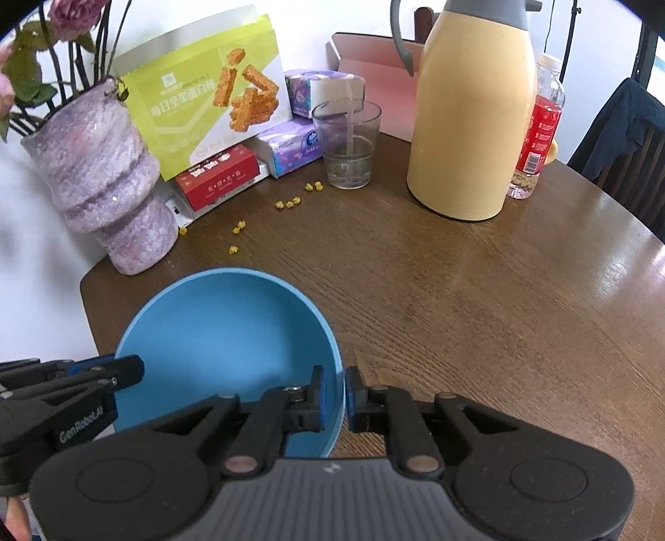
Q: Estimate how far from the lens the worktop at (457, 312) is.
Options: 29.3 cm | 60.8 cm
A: 29.3 cm
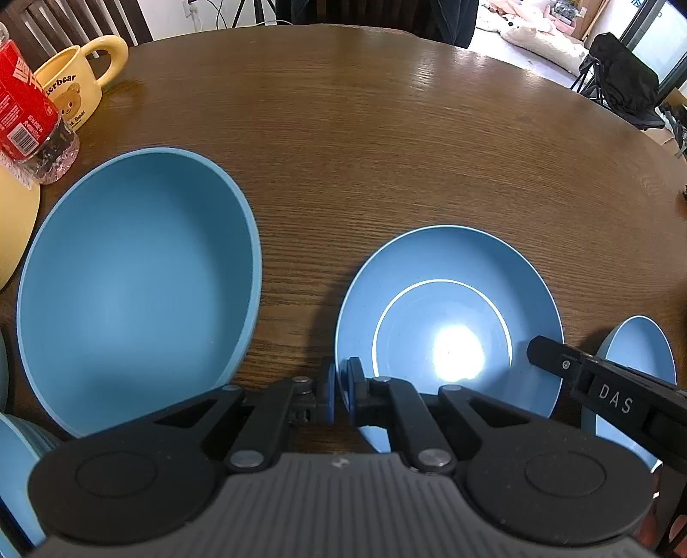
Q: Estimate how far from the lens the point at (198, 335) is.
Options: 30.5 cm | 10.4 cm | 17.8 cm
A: 17.8 cm
